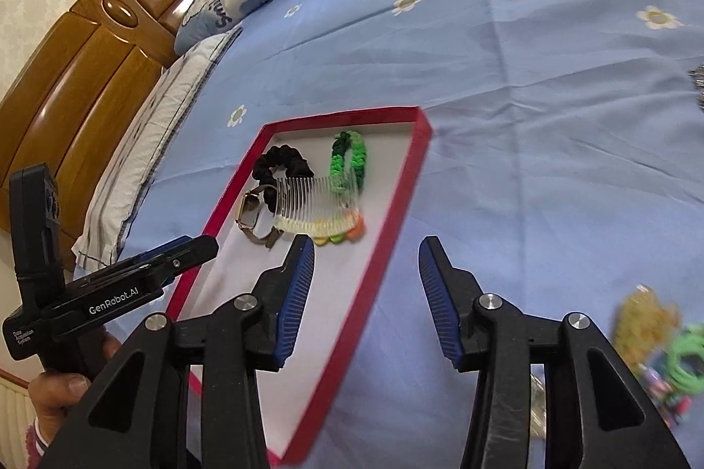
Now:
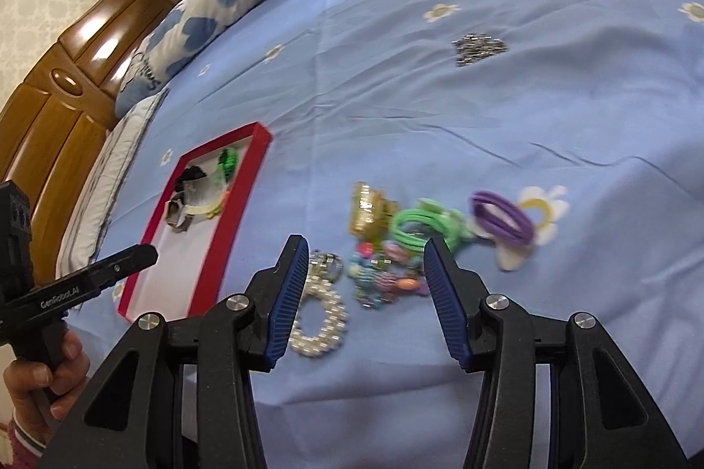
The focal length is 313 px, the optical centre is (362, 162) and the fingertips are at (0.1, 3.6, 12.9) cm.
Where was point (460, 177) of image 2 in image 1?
out of view
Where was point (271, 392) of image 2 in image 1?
out of view
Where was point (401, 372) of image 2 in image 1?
out of view
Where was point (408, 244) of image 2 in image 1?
[679, 382]
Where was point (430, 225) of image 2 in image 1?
[703, 359]
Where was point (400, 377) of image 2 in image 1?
out of view
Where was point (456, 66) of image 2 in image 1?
[701, 110]
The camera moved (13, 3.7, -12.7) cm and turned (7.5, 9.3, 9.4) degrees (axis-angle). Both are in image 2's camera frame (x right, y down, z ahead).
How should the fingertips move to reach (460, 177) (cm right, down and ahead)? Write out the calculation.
Same point in image 1: out of view, so can't triangulate
Depth by eye ~ 22.0 cm
Right of the camera ~ 7.2 cm
Down from the camera ~ 1.1 cm
From the fingertips = (right, down, depth) - fingertips = (7.2, 1.1, 22.0) - (0.1, 3.6, 12.9) = (7.1, -2.5, 9.1) cm
Between the fingers? no
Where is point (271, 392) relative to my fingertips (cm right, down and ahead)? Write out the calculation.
Same point in image 1: out of view, so can't triangulate
Depth by eye ~ 17.6 cm
Right of the camera ~ -6.7 cm
Down from the camera ~ 16.9 cm
From the fingertips = (right, down, depth) - fingertips = (-6.7, 16.9, 17.6) - (0.1, 3.6, 12.9) = (-6.8, 13.3, 4.7) cm
Between the fingers? no
